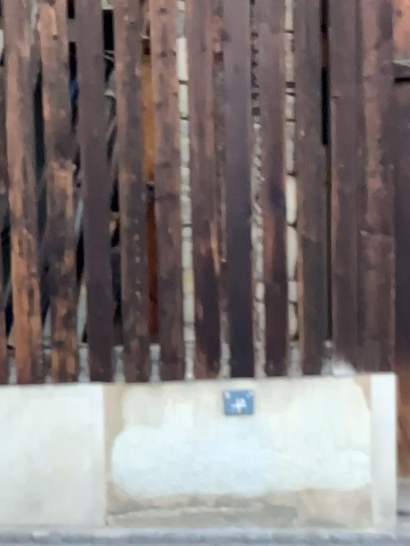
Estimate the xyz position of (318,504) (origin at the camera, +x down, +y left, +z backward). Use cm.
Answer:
(115, -57, -492)

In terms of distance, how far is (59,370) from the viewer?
480 centimetres

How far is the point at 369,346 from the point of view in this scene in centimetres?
489

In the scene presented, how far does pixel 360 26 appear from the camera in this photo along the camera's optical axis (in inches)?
192

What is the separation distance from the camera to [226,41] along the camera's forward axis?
4877mm

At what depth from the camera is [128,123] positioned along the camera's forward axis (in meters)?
4.83

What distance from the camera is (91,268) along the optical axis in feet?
15.8

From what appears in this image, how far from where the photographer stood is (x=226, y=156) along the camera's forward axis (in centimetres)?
486

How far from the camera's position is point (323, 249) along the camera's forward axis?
16.1 feet

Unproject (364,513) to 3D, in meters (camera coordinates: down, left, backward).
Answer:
(1.20, -0.80, -4.92)

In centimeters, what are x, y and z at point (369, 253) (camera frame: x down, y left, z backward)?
(-9, -80, -489)

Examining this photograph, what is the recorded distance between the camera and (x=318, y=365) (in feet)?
16.0

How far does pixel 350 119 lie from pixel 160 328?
1.36 m
